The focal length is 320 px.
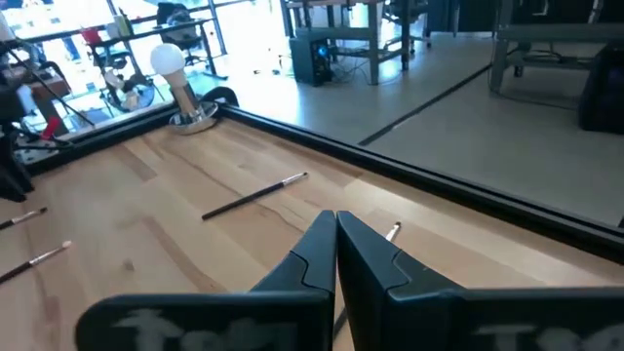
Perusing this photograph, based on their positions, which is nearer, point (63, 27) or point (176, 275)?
point (176, 275)

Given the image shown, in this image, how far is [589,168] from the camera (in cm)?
165.9

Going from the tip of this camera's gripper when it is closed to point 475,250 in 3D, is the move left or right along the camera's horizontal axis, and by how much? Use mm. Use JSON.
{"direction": "right", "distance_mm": 132}

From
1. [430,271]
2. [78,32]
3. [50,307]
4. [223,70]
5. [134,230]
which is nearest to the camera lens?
[430,271]

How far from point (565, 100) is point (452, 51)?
6.050ft

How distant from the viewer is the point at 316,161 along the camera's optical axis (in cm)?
44.0

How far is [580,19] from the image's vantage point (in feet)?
7.022

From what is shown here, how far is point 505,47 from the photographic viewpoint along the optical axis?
2516mm

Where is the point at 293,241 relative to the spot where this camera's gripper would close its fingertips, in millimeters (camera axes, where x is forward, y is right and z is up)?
(205, -26, -49)

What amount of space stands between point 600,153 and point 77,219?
236.0 cm

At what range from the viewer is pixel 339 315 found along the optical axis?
0.779 feet

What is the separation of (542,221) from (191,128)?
1.771ft

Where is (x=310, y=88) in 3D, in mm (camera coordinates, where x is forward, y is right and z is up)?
(3458, 6, 920)

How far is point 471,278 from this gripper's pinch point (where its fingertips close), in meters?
0.194

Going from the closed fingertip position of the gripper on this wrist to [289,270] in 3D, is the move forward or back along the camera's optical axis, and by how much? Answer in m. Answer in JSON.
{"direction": "back", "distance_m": 0.043}

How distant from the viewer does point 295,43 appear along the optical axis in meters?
3.513

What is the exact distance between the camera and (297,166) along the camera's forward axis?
436 mm

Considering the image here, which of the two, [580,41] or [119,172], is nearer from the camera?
[119,172]

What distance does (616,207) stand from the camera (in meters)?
1.408

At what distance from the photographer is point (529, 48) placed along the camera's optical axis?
257.4cm

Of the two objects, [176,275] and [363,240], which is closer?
[363,240]

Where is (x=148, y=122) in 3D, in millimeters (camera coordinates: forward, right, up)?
(635, -325, 101)

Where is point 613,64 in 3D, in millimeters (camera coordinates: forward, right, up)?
(1798, 1739, 616)

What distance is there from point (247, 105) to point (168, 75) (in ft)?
9.232

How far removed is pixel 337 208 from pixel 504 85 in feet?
10.037

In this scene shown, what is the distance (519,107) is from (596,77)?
52.1cm

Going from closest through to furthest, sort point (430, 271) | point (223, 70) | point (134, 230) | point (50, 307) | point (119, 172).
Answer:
point (430, 271), point (50, 307), point (134, 230), point (119, 172), point (223, 70)
